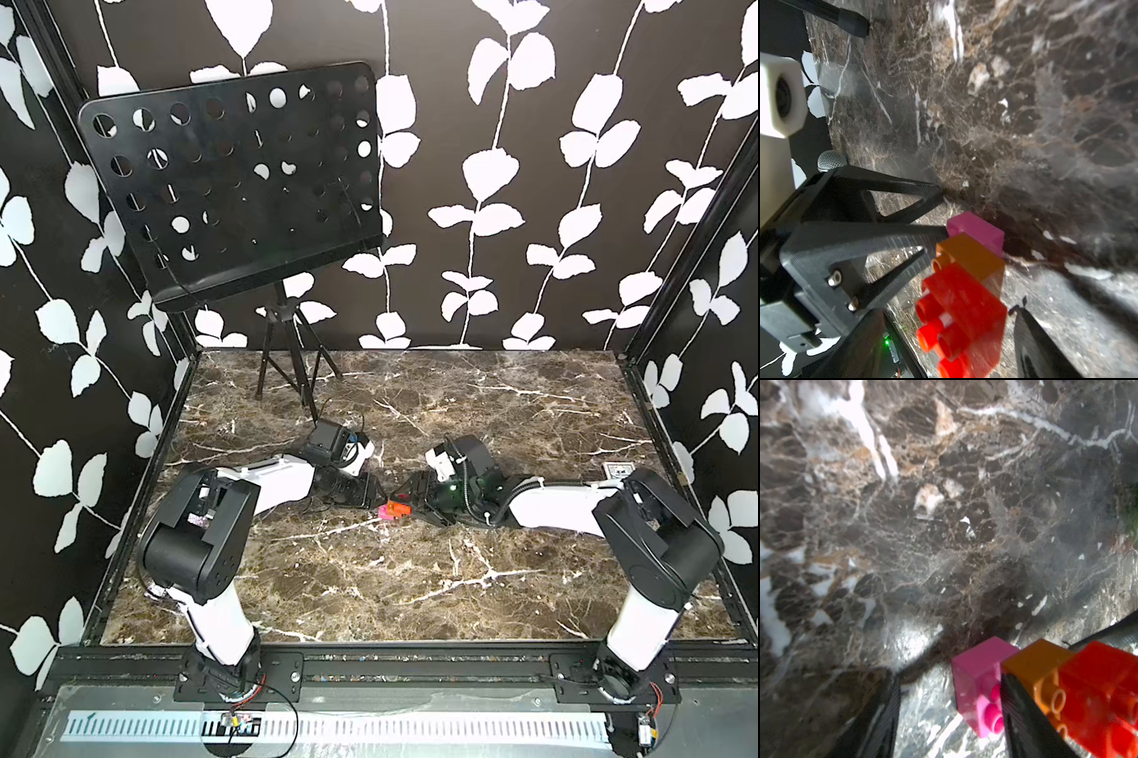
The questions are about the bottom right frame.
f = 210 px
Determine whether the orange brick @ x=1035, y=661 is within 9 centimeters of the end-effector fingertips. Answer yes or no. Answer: Yes.
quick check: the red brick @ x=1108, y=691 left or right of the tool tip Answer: For the red brick @ x=1108, y=691, it's right.
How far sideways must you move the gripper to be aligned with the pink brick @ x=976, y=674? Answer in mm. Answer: For the pink brick @ x=976, y=674: 14 millimeters to the right.
